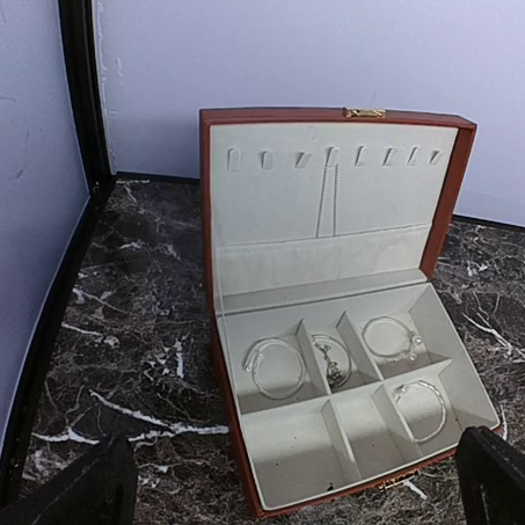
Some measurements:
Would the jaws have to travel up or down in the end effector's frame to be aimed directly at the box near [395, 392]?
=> down
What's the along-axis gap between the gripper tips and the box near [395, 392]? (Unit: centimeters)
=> 21.7
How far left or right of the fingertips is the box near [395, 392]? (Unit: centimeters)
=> right by 10.2
